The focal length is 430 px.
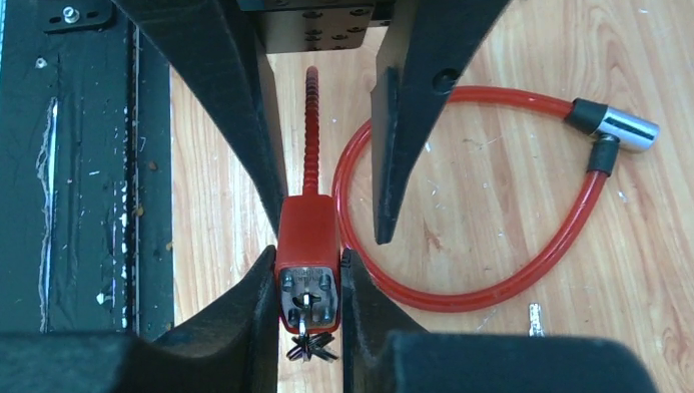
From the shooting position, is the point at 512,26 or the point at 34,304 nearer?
the point at 34,304

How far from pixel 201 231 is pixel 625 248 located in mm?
324

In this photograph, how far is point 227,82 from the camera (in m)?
0.115

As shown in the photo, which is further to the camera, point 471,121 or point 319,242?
point 471,121

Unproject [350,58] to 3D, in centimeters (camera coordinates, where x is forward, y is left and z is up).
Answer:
(37.2, -0.2, 11.8)

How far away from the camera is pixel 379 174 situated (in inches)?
6.09

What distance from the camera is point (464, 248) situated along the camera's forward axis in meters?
0.330

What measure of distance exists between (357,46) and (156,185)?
255 mm

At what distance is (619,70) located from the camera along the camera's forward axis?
0.360 m

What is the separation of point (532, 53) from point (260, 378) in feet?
1.178

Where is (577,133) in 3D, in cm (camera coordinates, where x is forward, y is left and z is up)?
(34.8, -18.3, 5.0)

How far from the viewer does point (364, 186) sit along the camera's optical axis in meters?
0.344

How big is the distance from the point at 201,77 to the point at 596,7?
386 millimetres

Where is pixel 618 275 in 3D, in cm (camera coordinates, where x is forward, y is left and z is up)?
(32.1, -20.0, -5.8)

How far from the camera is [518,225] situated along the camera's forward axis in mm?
332

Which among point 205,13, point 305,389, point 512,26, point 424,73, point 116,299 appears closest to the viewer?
point 205,13

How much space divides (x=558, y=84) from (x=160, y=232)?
1.146ft

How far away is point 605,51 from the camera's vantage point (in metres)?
0.364

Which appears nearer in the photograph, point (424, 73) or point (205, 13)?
point (205, 13)

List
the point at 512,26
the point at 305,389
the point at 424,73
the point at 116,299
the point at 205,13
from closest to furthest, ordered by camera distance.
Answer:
the point at 205,13, the point at 424,73, the point at 305,389, the point at 116,299, the point at 512,26

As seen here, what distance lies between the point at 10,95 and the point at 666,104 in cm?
55.6

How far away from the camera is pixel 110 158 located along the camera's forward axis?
0.359 metres

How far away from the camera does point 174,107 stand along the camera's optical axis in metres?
0.368
